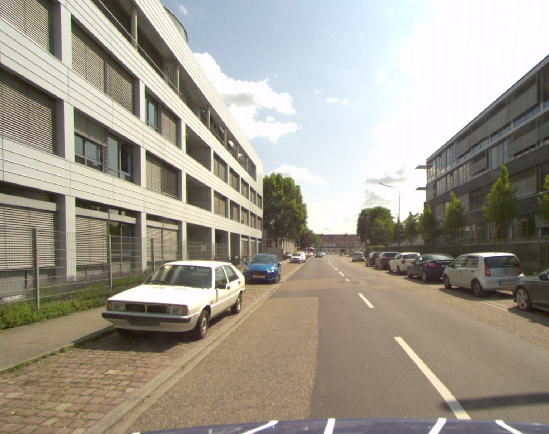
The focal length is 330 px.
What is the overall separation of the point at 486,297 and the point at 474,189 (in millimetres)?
29989

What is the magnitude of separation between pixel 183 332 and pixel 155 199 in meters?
14.3

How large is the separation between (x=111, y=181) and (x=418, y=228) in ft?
85.8

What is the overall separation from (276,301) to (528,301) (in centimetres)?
754

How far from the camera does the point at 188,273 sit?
24.5 feet

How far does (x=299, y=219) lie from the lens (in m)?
54.5

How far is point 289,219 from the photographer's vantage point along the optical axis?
53303 mm

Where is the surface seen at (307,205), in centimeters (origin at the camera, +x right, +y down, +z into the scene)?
(638, -197, 5886)

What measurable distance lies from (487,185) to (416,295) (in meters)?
28.0

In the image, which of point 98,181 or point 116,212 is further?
point 116,212

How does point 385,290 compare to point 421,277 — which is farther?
point 421,277

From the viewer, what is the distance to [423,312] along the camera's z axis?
290 inches

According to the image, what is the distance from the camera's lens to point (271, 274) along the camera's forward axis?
1574cm

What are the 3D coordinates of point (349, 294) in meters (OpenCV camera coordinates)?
(2.68, 2.73, 11.01)

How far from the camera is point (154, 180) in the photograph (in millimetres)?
19506

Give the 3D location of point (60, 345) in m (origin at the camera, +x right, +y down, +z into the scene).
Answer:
(-3.59, 2.25, 6.14)

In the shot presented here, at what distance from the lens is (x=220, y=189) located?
30.4 meters

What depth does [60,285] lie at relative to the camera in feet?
33.0

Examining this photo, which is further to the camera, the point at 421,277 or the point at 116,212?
the point at 421,277

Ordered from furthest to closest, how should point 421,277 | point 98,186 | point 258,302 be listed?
point 421,277, point 98,186, point 258,302

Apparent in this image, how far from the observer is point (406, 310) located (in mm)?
7761

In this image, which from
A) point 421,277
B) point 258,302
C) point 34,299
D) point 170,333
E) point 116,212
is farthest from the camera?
point 421,277

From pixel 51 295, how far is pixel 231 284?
415 cm
